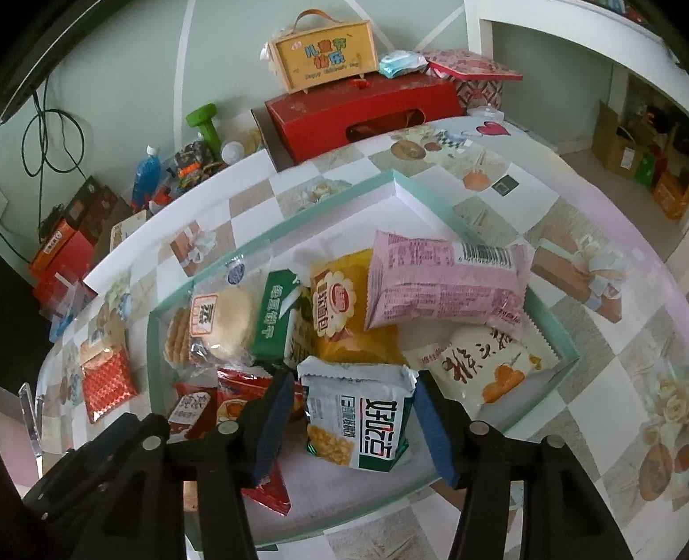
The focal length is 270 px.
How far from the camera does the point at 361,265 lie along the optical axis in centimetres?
17.3

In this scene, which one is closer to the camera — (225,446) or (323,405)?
(225,446)

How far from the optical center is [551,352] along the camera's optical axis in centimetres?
13.7

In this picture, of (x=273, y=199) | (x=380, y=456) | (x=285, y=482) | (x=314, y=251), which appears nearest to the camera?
(x=380, y=456)

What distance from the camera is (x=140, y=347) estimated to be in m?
0.249

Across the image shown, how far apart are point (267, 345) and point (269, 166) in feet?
0.976

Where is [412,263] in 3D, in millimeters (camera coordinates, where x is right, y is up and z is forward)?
(37, 9, 146)

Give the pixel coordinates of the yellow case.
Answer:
(324, 51)

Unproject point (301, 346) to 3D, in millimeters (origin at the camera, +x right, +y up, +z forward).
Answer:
(-27, -41, 163)

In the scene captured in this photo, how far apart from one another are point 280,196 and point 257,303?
0.574ft

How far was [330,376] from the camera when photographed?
125 mm

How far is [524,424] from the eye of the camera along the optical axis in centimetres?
12.9

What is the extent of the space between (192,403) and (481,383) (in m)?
0.201

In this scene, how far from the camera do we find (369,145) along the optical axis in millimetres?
340

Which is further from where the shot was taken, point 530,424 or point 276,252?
point 276,252

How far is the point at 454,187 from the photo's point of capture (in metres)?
0.260

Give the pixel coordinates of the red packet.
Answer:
(107, 383)

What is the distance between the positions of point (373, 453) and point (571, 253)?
0.219 m

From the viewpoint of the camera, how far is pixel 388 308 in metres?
0.145
